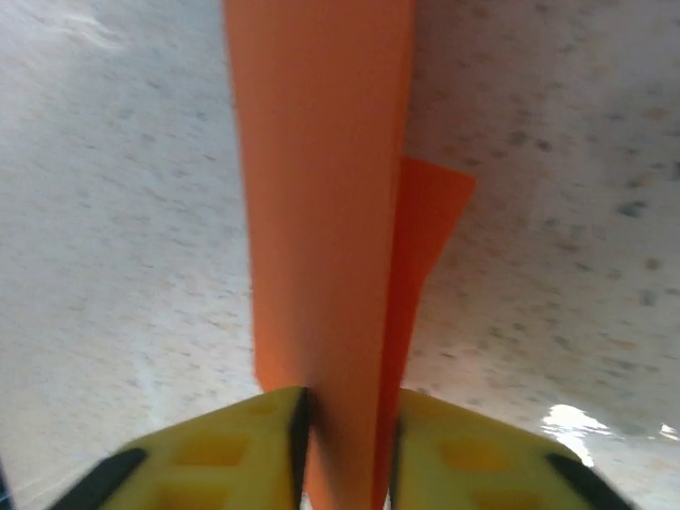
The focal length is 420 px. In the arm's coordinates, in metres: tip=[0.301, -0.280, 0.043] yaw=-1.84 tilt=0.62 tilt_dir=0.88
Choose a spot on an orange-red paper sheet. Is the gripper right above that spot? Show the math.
Orange-red paper sheet: at (322, 68)
Going straight down, the gripper lands at: (345, 406)
Error right in the picture ≈ -0.019 m
Error up in the picture ≈ 0.076 m
Picture right, in the arm's axes = (cos(yaw), sin(yaw)) = (cos(-1.84), sin(-1.84)) = (-0.266, -0.964)
Picture up, in the arm's axes = (-sin(yaw), cos(yaw)) = (0.964, -0.266)
Move = error right × picture right + error up × picture up = -0.019 × (-0.266, -0.964) + 0.076 × (0.964, -0.266) = (0.078, -0.002) m
Target = tip + move = (0.301, -0.280) + (0.078, -0.002) = (0.379, -0.282) m
Length of the move = √(0.078² + (-0.002)²) = 0.078 m
Lined up (within 0.02 m)? 0.078 ≥ 0.02, so no
